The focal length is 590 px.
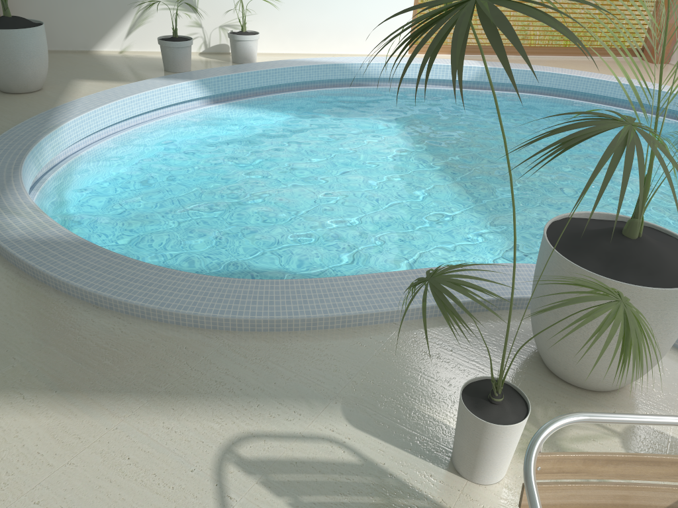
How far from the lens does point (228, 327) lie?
2847mm

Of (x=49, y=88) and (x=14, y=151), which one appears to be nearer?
(x=14, y=151)

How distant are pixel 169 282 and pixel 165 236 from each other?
1.18 meters

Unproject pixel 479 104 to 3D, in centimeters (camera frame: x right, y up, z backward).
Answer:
(182, 195, -763)

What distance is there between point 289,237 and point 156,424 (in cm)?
210

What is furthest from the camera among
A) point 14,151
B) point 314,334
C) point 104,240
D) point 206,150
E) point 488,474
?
point 206,150

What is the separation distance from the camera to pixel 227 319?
9.27 feet

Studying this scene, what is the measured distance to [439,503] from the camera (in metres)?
2.08

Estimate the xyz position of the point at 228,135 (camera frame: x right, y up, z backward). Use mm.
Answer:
(-1137, 1212, -6021)

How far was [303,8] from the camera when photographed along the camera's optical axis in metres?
8.05

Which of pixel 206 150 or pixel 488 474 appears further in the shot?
pixel 206 150

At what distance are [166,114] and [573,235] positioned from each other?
5.16m

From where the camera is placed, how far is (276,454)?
87.8 inches

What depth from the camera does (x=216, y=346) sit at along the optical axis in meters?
2.75

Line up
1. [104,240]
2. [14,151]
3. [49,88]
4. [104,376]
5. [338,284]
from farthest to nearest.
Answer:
1. [49,88]
2. [14,151]
3. [104,240]
4. [338,284]
5. [104,376]

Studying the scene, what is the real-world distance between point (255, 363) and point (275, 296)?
433mm

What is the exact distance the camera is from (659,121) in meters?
7.42

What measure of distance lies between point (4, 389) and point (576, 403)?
7.96 ft

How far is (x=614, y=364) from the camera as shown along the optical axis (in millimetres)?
2422

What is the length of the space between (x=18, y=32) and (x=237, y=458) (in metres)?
5.22

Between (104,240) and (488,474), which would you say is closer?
(488,474)

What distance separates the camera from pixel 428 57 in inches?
51.3

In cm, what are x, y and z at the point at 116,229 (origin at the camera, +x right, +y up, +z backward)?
(-159, 18, -419)
